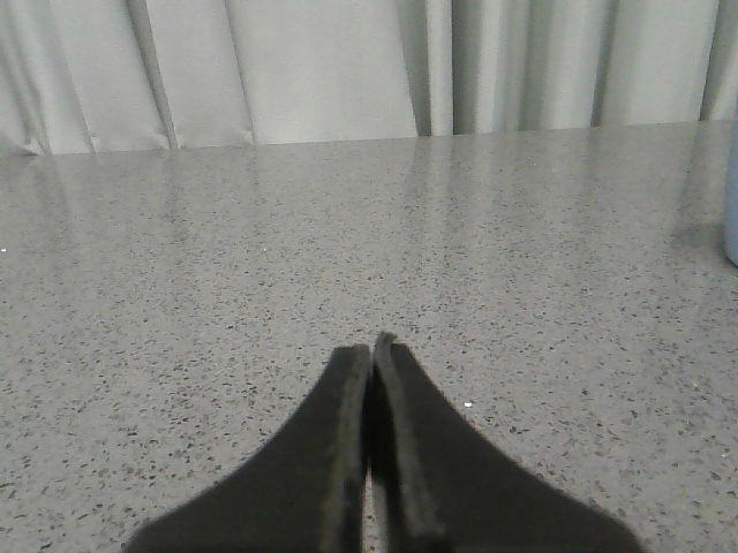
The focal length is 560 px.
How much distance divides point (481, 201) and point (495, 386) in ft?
0.799

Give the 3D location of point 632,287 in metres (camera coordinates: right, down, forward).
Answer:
(0.148, 0.021, 0.321)

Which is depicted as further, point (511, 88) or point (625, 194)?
point (511, 88)

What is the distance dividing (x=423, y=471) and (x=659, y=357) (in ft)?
0.743

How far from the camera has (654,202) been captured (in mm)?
444

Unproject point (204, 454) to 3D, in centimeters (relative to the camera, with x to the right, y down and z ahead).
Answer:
(-6.2, 7.6, 21.3)

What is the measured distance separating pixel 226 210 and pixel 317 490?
1.370ft

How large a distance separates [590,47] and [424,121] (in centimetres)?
20.7

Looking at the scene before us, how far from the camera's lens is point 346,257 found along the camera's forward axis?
369 mm

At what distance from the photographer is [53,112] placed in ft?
2.076

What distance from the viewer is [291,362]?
26.4 centimetres

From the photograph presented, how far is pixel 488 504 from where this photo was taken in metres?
0.064

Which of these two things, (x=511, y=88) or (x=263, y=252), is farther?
(x=511, y=88)

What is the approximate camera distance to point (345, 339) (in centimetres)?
28.1

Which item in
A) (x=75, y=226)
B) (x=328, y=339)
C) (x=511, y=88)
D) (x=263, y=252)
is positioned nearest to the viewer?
(x=328, y=339)

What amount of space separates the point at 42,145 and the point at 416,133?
433 millimetres

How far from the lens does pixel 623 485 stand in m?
0.193

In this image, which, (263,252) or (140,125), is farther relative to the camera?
(140,125)

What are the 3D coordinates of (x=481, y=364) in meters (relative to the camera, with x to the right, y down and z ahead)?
(0.051, 0.052, 0.259)

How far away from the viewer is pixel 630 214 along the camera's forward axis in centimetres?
42.2

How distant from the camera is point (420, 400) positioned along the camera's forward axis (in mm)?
92

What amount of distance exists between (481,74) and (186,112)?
345mm

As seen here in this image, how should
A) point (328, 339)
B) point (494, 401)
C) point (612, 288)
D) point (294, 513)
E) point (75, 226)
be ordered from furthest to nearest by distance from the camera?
point (75, 226) > point (612, 288) > point (328, 339) > point (494, 401) > point (294, 513)
